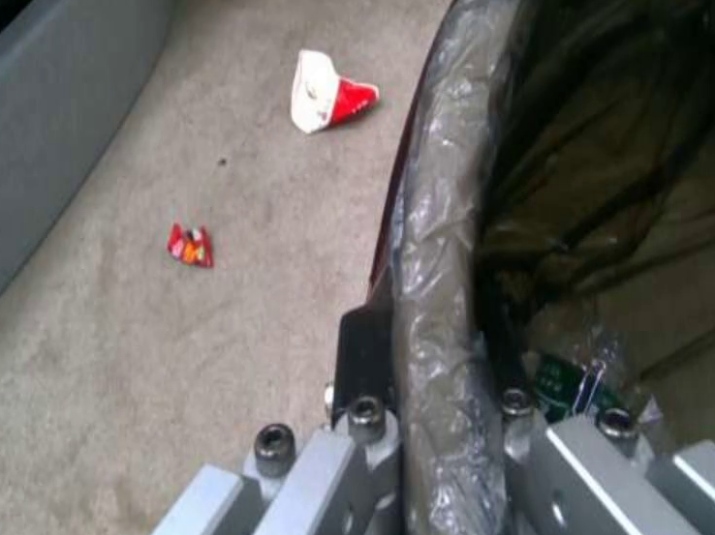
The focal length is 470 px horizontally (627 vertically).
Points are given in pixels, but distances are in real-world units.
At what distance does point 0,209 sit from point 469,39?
2.530 ft

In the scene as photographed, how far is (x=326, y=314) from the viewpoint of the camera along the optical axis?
642 millimetres

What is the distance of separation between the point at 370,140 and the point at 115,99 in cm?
45.4

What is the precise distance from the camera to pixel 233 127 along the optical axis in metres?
0.870

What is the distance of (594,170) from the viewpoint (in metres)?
0.203

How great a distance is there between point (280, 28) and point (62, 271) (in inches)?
22.31

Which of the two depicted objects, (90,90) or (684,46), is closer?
(684,46)

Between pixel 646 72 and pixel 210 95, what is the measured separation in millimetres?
861

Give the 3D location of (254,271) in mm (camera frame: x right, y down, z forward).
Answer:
(-150, 5, 699)

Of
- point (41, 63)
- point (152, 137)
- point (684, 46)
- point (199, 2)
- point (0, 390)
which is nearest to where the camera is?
point (684, 46)

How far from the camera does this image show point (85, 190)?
809 mm

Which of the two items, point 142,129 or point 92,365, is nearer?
point 92,365

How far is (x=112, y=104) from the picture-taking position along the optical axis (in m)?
0.841

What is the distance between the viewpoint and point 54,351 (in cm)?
64.6

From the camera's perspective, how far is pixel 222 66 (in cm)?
97.3

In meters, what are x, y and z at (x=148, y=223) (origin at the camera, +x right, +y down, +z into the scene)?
(-0.330, -0.051, 0.761)

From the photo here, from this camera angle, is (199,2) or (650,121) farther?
(199,2)

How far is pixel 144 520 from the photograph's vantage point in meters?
0.531

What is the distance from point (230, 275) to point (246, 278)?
26 mm

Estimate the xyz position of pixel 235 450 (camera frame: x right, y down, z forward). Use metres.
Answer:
(-0.143, 0.163, 0.563)

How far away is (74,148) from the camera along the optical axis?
776 millimetres

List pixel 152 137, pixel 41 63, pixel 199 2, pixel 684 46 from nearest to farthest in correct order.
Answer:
pixel 684 46 < pixel 41 63 < pixel 152 137 < pixel 199 2

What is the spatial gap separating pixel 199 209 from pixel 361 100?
30.4cm
